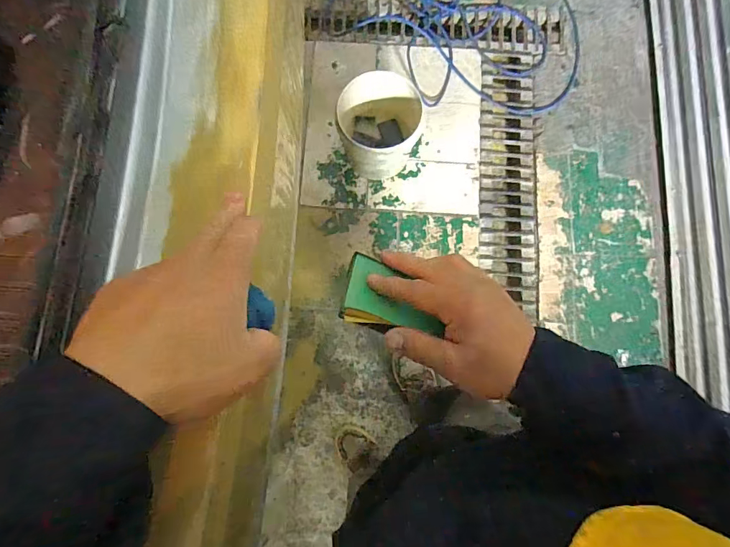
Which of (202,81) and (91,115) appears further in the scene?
(202,81)

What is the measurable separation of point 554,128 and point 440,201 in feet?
1.730

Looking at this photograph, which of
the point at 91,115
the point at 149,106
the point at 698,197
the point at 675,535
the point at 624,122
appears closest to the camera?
the point at 675,535

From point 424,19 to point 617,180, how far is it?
96.4 centimetres

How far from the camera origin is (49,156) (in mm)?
283

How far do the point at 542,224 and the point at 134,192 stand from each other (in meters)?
1.491

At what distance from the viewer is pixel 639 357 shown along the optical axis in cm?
152.8

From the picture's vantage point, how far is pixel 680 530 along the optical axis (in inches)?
8.96

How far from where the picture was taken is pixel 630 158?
1690mm

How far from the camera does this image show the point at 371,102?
56.61 inches

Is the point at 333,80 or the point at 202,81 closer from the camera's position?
the point at 202,81

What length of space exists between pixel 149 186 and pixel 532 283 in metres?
1.439

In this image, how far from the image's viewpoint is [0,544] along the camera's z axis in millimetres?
240

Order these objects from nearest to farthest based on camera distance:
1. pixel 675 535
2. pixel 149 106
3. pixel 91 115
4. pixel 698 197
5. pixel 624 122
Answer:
pixel 675 535
pixel 91 115
pixel 149 106
pixel 698 197
pixel 624 122

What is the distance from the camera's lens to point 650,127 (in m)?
1.688

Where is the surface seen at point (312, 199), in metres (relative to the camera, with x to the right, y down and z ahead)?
(-0.187, -0.264, 1.554)

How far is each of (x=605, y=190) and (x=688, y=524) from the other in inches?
64.05

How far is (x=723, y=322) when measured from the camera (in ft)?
4.442

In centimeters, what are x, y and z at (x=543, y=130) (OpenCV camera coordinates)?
(67.6, -54.2, 163.8)

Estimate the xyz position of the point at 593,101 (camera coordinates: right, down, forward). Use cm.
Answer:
(88.2, -66.3, 166.9)

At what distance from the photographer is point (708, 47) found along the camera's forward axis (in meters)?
1.487

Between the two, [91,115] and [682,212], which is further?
[682,212]

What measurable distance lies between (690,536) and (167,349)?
0.938 ft
